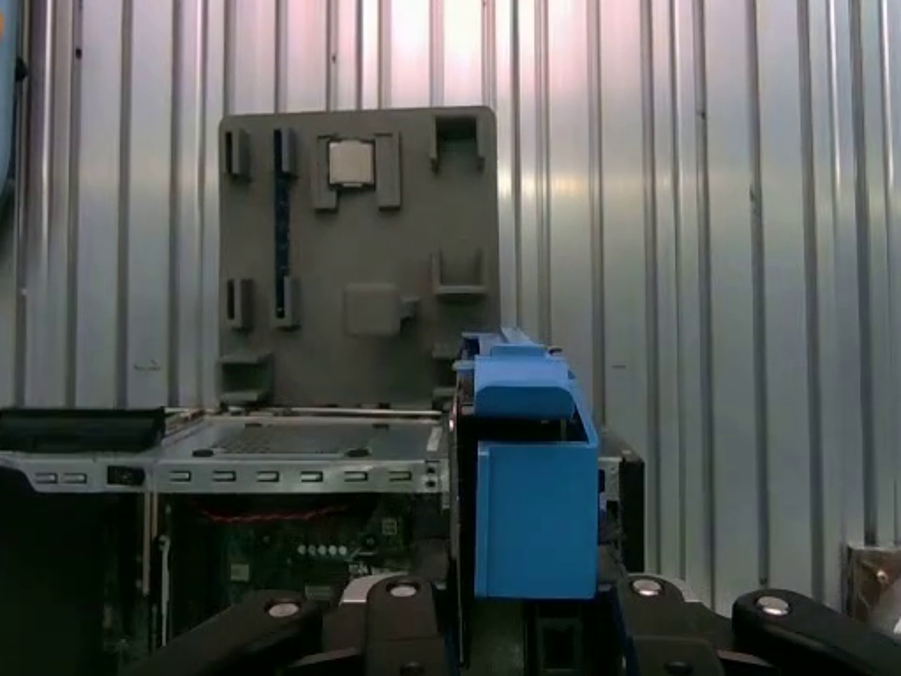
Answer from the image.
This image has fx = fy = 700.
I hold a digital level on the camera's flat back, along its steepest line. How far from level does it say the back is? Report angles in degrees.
3°.
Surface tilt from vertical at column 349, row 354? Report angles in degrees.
88°.
